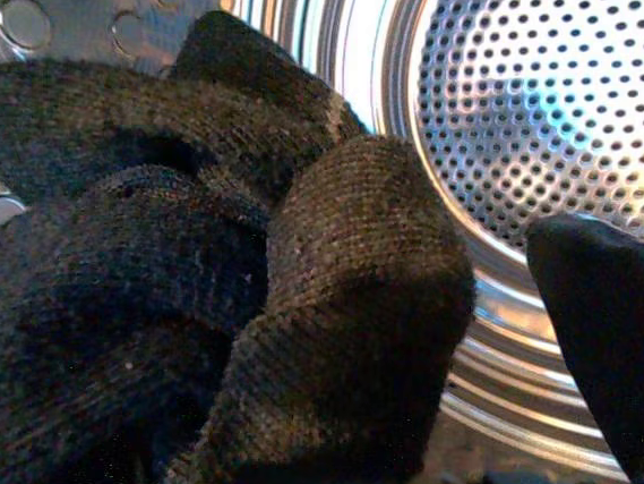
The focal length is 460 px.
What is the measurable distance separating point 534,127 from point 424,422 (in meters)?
0.384

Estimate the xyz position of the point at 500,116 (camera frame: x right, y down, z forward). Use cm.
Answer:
(15.5, -10.9, 39.3)

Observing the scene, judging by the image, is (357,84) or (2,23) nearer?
(2,23)

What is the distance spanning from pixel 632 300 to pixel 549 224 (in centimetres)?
2.4

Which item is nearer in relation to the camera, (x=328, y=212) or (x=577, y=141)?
(x=328, y=212)

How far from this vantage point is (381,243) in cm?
5.5

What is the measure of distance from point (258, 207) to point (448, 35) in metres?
0.390

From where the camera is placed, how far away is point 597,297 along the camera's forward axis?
0.269ft

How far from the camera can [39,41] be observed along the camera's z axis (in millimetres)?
238

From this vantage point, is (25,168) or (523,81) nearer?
(25,168)

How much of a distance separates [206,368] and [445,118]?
0.391 meters

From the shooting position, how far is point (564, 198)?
396 millimetres

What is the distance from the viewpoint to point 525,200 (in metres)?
0.405

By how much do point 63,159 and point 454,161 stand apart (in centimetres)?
39.4

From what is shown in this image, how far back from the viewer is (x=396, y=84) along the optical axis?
414mm

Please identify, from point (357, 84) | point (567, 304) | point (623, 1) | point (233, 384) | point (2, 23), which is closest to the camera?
point (233, 384)

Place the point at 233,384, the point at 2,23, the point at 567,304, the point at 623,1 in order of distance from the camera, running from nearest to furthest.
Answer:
1. the point at 233,384
2. the point at 567,304
3. the point at 2,23
4. the point at 623,1

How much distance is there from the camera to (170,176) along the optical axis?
0.062 m

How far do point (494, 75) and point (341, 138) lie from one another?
373mm

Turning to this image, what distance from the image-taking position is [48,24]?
0.239m

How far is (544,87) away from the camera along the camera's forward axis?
1.230ft

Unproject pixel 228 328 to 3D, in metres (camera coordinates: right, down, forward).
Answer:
(-0.013, 0.011, 0.062)

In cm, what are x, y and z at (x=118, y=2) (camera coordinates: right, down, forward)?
(-12.2, -14.3, 26.8)
